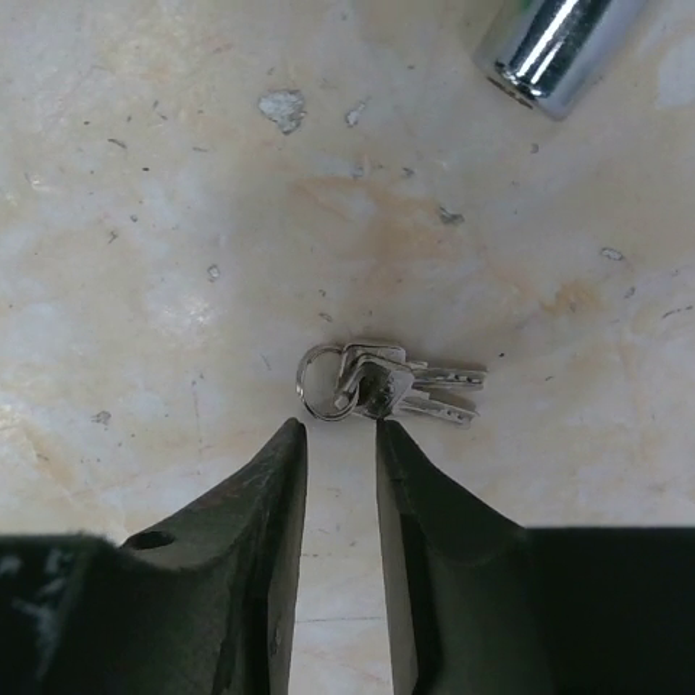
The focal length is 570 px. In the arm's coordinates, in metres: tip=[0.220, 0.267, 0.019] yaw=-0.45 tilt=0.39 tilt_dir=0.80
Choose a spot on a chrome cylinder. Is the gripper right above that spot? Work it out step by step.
Chrome cylinder: at (540, 51)
Going straight down, the gripper lands at: (341, 414)
Offset right in the picture ≈ 0.032 m
Offset up in the picture ≈ 0.089 m
Picture right, in the arm's axes = (cos(yaw), sin(yaw)) = (cos(-0.45), sin(-0.45)) = (0.900, -0.435)
Picture up, in the arm's axes = (-sin(yaw), cos(yaw)) = (0.435, 0.900)
Move = offset right × picture right + offset up × picture up = 0.032 × (0.900, -0.435) + 0.089 × (0.435, 0.900) = (0.068, 0.066) m
Goal = tip + move = (0.220, 0.267) + (0.068, 0.066) = (0.288, 0.333) m
Distance to move = √(0.068² + 0.066²) = 0.095 m
Lined up (within 0.02 m)? 0.095 ≥ 0.02, so no
